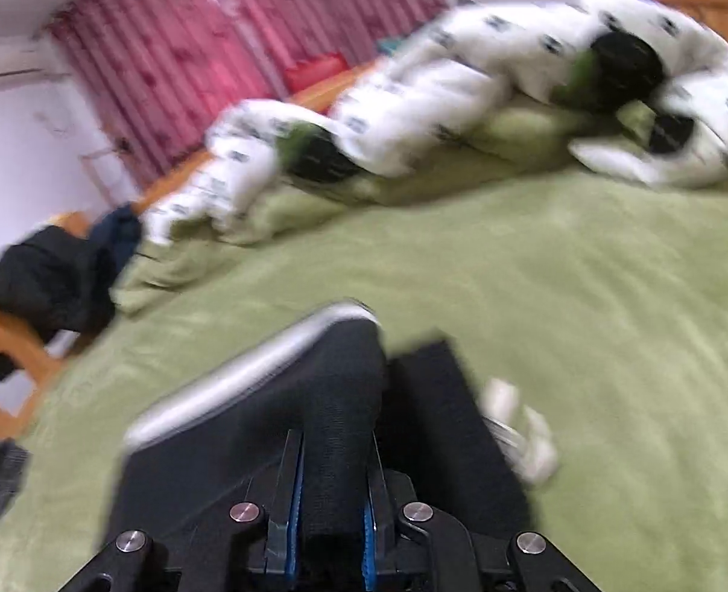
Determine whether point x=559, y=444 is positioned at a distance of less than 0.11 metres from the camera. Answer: Nope.
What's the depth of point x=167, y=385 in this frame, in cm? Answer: About 47.4 centimetres.
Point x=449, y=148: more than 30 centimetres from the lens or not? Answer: Yep.
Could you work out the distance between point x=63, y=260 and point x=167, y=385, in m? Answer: About 0.715 metres.
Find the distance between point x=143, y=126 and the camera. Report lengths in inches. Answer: About 81.2 inches.
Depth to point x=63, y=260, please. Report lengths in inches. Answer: About 32.1 inches.
